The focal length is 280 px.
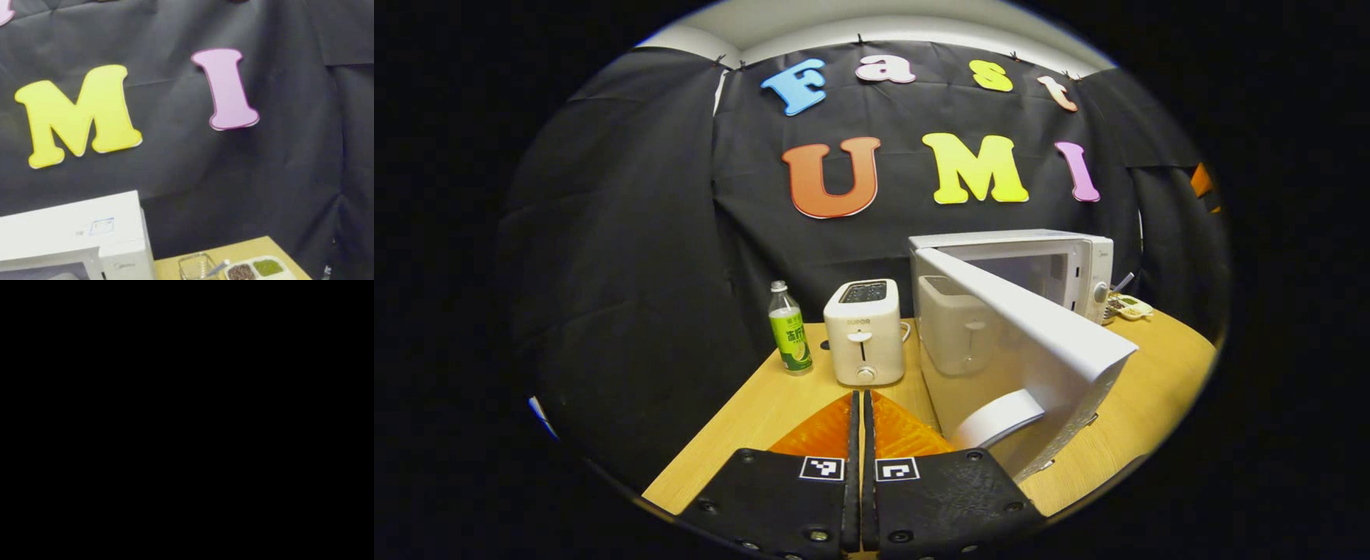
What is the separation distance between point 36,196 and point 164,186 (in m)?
0.410

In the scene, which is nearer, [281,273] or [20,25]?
[281,273]

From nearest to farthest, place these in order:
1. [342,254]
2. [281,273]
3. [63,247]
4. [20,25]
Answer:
1. [63,247]
2. [281,273]
3. [20,25]
4. [342,254]

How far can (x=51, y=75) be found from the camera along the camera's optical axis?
0.748 meters

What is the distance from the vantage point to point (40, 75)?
2.422 feet

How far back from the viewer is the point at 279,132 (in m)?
0.870

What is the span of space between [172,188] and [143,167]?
4.70 inches

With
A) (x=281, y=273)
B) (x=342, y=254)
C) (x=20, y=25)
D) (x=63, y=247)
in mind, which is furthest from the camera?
(x=342, y=254)

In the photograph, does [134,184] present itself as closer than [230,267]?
No

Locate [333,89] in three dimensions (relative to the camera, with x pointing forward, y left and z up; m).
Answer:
(0.885, -0.549, 0.251)

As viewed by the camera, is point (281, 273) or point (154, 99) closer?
point (281, 273)

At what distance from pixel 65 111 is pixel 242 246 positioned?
2.344 ft

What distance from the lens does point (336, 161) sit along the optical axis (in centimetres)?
90.3

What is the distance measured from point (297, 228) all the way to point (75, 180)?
80.8 centimetres

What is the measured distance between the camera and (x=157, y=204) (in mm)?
808

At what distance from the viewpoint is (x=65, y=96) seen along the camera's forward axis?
76.1cm

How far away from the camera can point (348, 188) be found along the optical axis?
871 millimetres

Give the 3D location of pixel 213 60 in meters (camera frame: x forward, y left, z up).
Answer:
(0.830, -0.094, 0.295)

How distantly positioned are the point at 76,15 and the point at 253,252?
1009 millimetres

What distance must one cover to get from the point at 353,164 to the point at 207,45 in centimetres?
67.1

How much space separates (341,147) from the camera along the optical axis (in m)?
0.905

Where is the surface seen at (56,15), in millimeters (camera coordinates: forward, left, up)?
(733, 386, 514)

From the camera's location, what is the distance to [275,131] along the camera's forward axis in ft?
2.844
